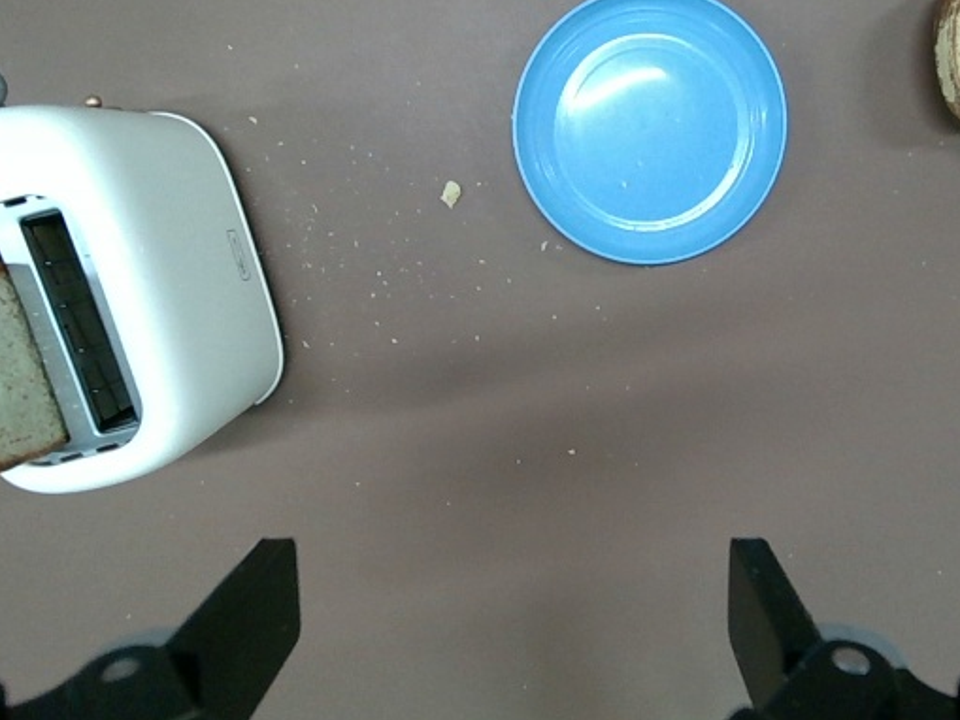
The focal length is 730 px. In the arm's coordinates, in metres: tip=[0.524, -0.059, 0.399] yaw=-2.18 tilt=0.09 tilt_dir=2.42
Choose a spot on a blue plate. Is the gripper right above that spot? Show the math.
Blue plate: pixel (651, 104)
Spot straight below the gripper: (554, 263)
Offset right in the picture ≈ 0.074 m
Offset up in the picture ≈ 0.118 m
Picture right, in the arm's axes = (cos(yaw), sin(yaw)) = (cos(-2.18), sin(-2.18)) = (-0.572, -0.820)
Picture up, in the arm's axes = (-sin(yaw), cos(yaw)) = (0.820, -0.572)
Move = offset right × picture right + offset up × picture up = 0.074 × (-0.572, -0.820) + 0.118 × (0.820, -0.572) = (0.054, -0.128) m
Target = tip + move = (0.524, -0.059) + (0.054, -0.128) = (0.578, -0.187) m
Distance to move = √(0.054² + (-0.128)²) = 0.139 m
Lined up (within 0.02 m)? 0.139 ≥ 0.02, so no
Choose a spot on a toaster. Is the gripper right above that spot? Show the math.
Toaster: pixel (110, 208)
Spot straight below the gripper: (554, 263)
Offset right in the picture ≈ -0.240 m
Offset up in the picture ≈ 0.061 m
Picture right, in the arm's axes = (cos(yaw), sin(yaw)) = (cos(-2.18), sin(-2.18)) = (-0.572, -0.820)
Picture up, in the arm's axes = (-sin(yaw), cos(yaw)) = (0.820, -0.572)
Move = offset right × picture right + offset up × picture up = -0.240 × (-0.572, -0.820) + 0.061 × (0.820, -0.572) = (0.187, 0.162) m
Target = tip + move = (0.524, -0.059) + (0.187, 0.162) = (0.711, 0.103) m
Distance to move = √(0.187² + 0.162²) = 0.247 m
Lined up (within 0.02 m)? 0.247 ≥ 0.02, so no
